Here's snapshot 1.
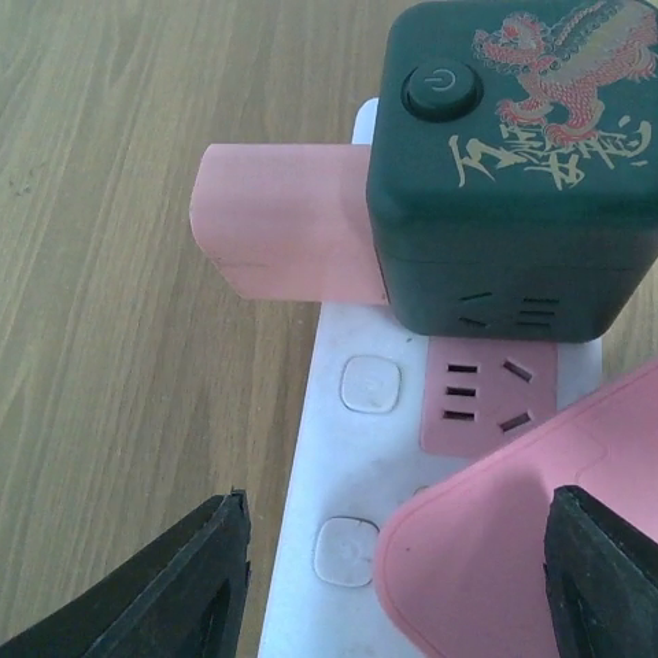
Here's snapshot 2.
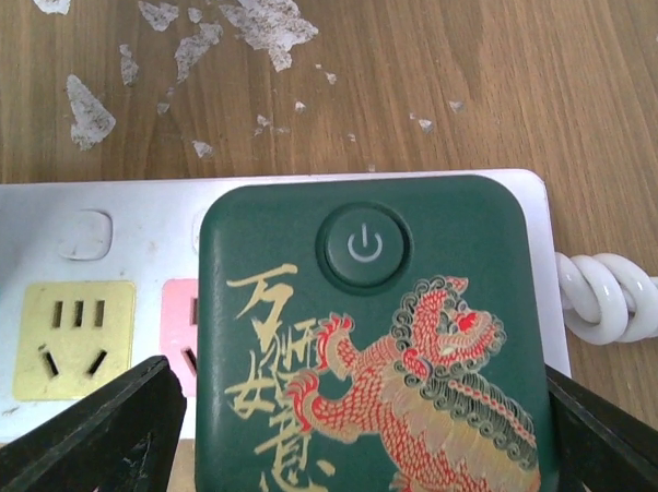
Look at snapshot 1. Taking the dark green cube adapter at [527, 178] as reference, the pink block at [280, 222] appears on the left side in the photo.
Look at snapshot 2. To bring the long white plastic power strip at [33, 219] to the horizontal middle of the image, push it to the right.
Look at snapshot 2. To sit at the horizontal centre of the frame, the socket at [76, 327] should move right.
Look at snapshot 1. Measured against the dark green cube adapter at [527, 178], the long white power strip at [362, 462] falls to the left in the image.
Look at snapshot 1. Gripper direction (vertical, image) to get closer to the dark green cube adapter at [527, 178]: up.
